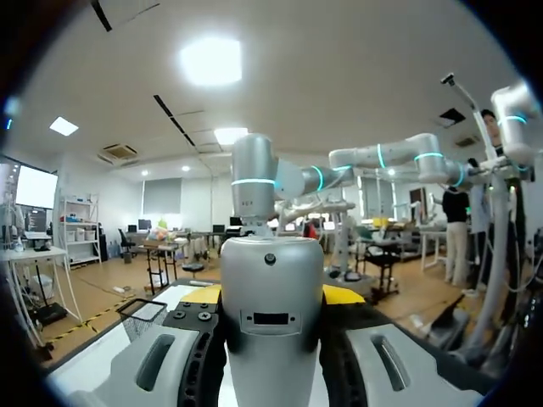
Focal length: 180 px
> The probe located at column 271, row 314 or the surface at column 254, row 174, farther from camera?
the surface at column 254, row 174
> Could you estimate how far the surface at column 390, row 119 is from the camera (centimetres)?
approx. 230.7 centimetres
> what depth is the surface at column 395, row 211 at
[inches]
approx. 180.1 inches
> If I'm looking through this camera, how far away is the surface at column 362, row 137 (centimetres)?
approx. 317.4 centimetres
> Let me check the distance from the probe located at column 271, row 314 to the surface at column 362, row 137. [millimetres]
approx. 3896 millimetres
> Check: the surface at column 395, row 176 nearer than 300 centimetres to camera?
no
